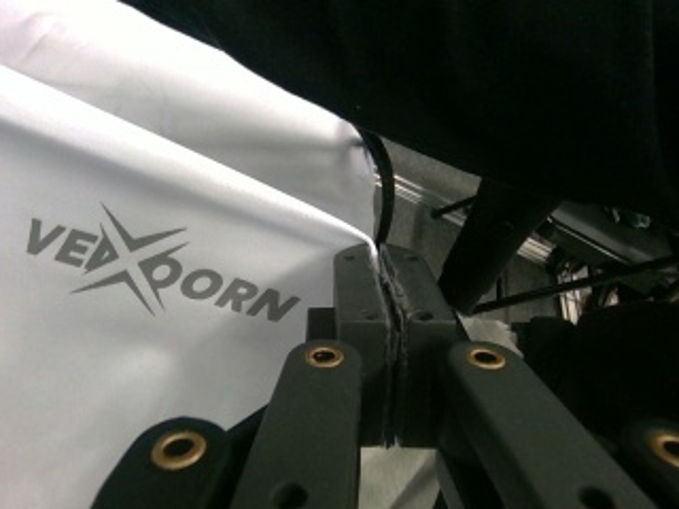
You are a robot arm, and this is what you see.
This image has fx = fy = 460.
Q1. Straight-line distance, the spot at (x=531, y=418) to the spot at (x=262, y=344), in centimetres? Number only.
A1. 12.0

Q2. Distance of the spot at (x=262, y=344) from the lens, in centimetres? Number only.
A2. 16.6

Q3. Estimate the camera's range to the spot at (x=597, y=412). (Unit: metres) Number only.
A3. 0.251

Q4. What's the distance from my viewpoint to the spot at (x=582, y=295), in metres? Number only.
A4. 1.334

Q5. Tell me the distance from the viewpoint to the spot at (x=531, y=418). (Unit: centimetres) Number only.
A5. 5.9

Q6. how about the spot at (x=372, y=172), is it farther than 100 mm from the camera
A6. yes

